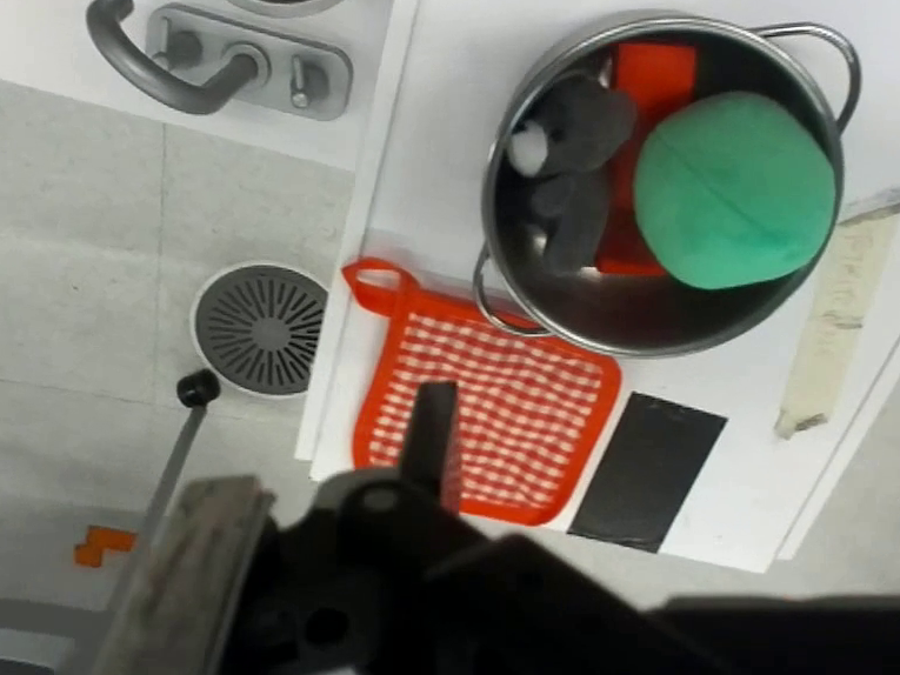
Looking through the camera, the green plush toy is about 267 mm away.
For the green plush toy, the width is 63 mm.
